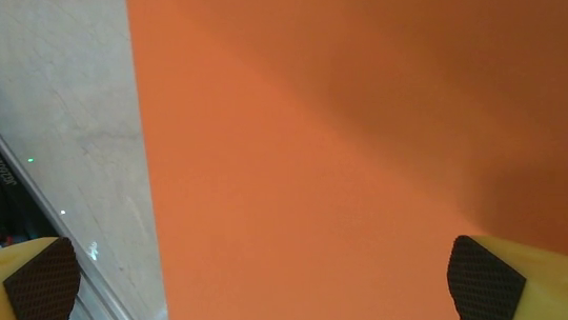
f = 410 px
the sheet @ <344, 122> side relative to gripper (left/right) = right
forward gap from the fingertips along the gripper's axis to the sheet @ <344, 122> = 3.5 cm
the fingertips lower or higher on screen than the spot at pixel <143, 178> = lower
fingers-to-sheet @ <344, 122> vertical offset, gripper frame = up: 1.5 cm
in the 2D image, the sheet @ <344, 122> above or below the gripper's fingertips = above
